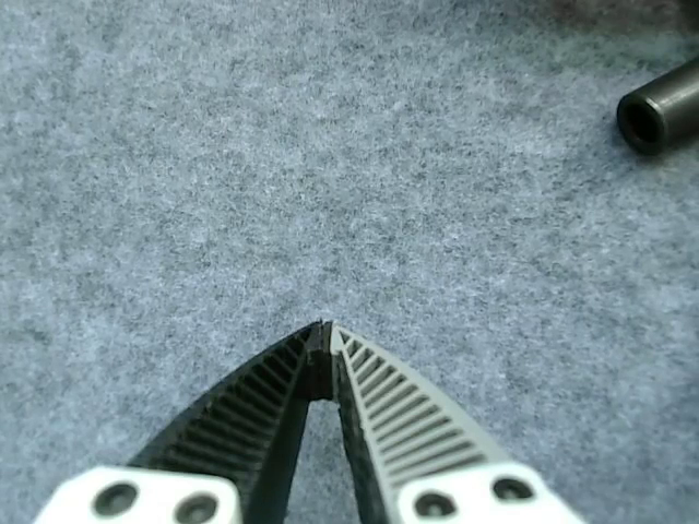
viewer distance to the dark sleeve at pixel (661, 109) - 11.7 cm
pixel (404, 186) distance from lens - 13.1 cm
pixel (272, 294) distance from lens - 13.0 cm
